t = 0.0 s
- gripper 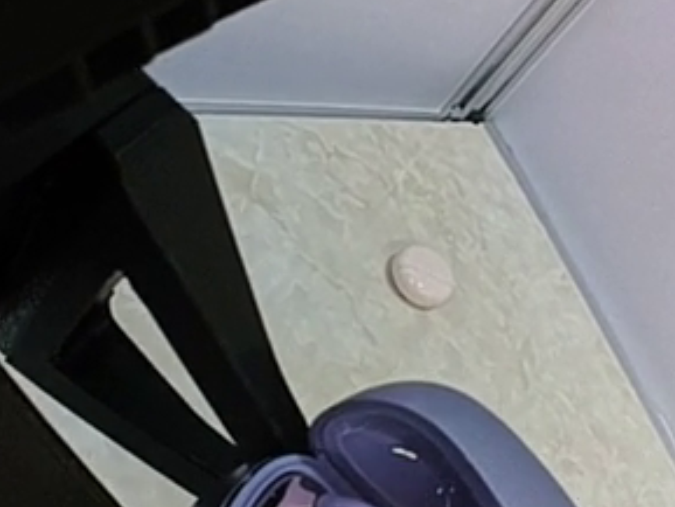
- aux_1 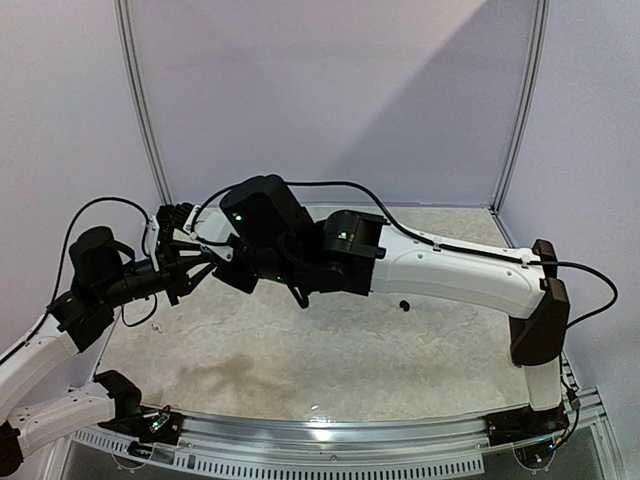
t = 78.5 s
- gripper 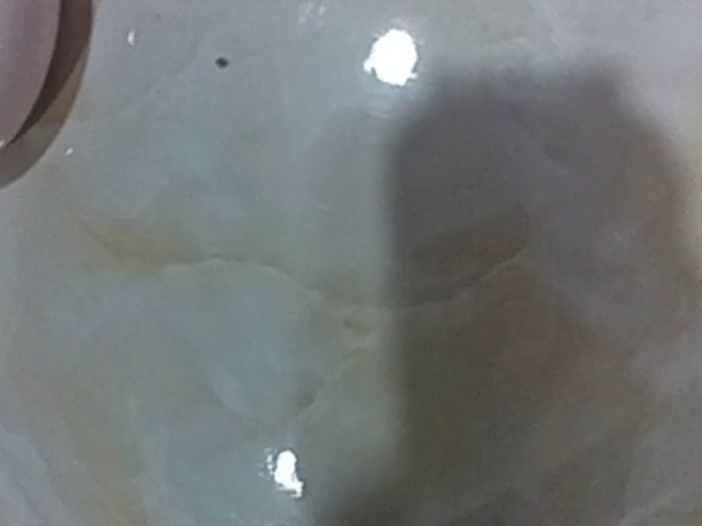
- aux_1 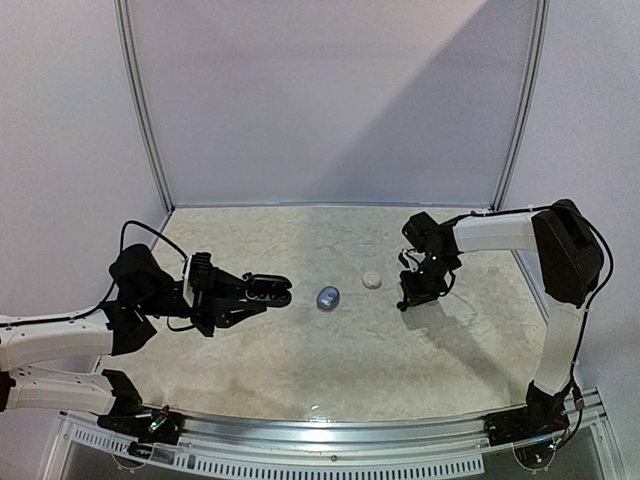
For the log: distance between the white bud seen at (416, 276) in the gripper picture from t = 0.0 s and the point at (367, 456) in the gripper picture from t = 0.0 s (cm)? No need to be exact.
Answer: I'd say 48 centimeters.
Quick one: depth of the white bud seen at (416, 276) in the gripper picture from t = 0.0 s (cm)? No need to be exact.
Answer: About 59 centimeters from the camera.
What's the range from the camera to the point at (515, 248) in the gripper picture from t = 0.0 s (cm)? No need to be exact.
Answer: 68 centimeters or so.
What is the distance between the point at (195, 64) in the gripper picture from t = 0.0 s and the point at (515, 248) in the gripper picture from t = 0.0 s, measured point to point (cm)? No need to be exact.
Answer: Somewhere around 31 centimeters.
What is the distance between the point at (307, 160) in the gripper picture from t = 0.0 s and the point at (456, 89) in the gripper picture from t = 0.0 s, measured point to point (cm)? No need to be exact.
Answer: 25 centimeters or so.
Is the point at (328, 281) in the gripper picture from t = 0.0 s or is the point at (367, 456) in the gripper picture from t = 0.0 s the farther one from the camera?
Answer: The point at (328, 281) in the gripper picture from t = 0.0 s, by depth.
